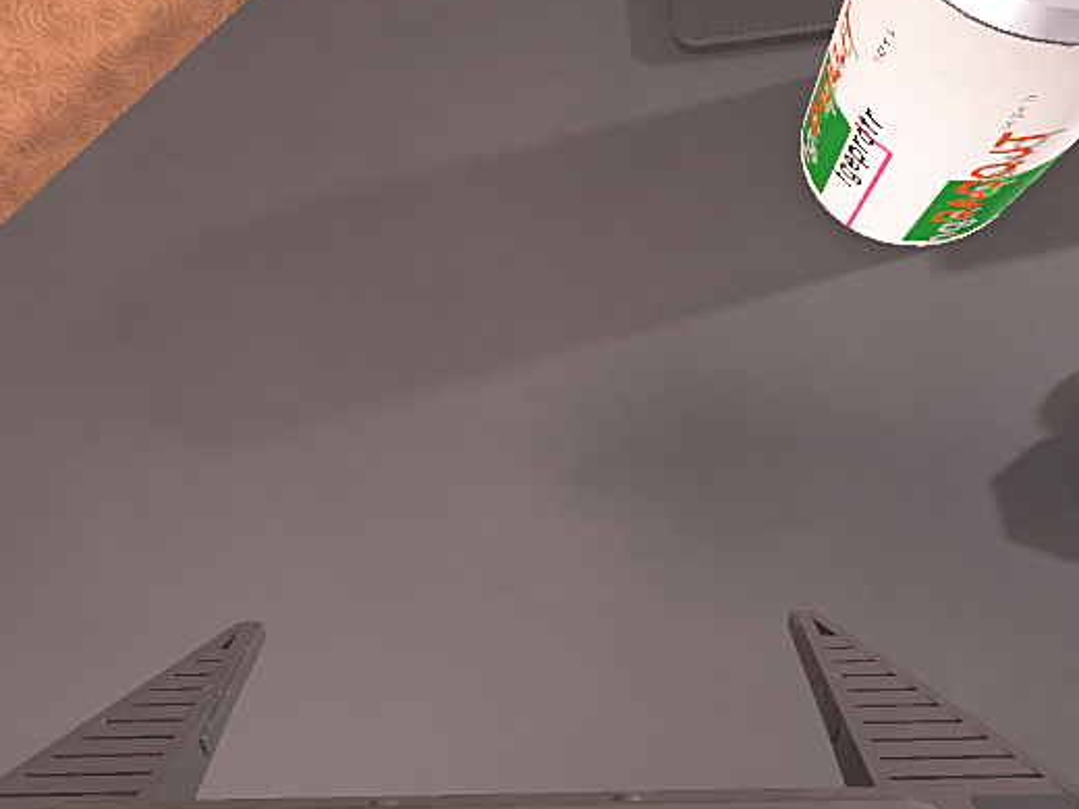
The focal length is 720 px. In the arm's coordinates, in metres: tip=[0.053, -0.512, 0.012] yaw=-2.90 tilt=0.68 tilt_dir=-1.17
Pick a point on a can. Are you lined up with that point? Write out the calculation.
Can: pixel (994, 50)
Spot straight below the gripper: (577, 590)
Gap right in the picture ≈ 0.102 m
Gap up in the picture ≈ 0.115 m
Picture right, in the arm's axes = (cos(yaw), sin(yaw)) = (cos(-2.90), sin(-2.90)) = (-0.971, -0.239)
Picture up, in the arm's axes = (-sin(yaw), cos(yaw)) = (0.239, -0.971)
Move = gap right × picture right + gap up × picture up = 0.102 × (-0.971, -0.239) + 0.115 × (0.239, -0.971) = (-0.072, -0.136) m
Target = tip + move = (0.053, -0.512) + (-0.072, -0.136) = (-0.019, -0.648) m
Distance to move = √((-0.072)² + (-0.136)²) = 0.154 m
Lined up (within 0.02 m)? 0.154 ≥ 0.02, so no
